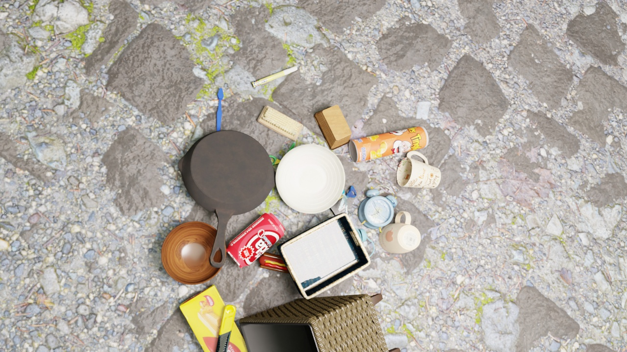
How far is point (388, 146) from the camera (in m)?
1.20
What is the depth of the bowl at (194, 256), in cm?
107.6
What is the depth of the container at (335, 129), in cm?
120.6
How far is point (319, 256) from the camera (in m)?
1.06
